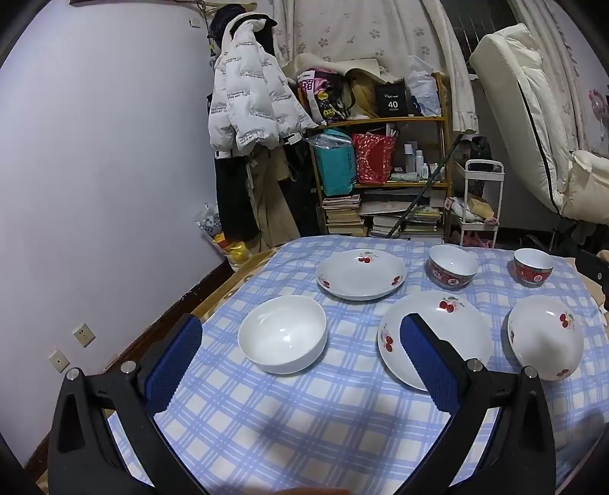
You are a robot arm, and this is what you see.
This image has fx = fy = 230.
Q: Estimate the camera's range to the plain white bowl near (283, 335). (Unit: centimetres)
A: 38.3 centimetres
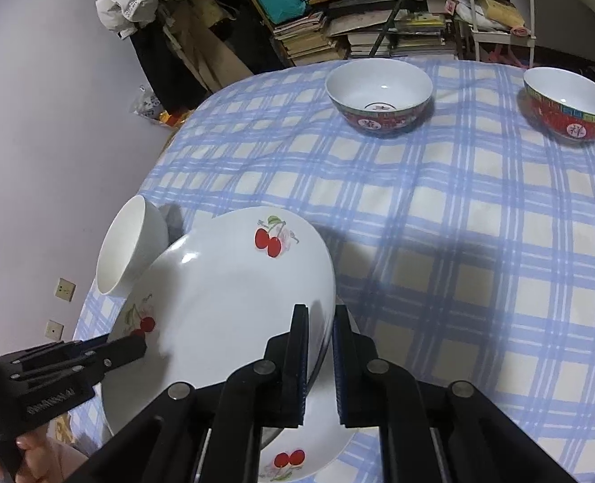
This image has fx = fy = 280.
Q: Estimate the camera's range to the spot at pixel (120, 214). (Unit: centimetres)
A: 34.0 centimetres
